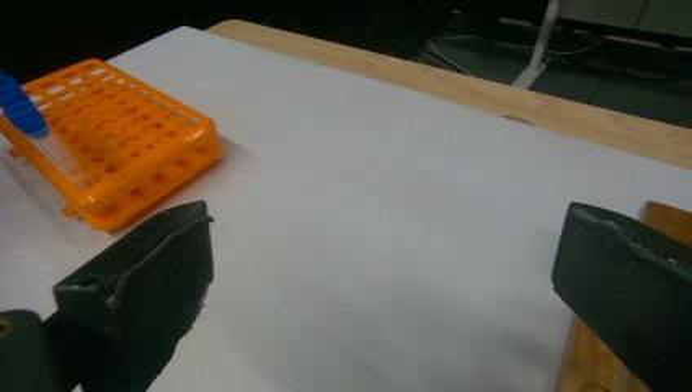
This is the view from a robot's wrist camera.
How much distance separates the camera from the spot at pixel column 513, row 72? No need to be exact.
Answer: ~1586 millimeters.
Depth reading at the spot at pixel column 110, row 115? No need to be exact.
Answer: ~332 millimeters.
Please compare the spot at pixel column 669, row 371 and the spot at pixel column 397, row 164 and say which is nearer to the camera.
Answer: The spot at pixel column 669, row 371.
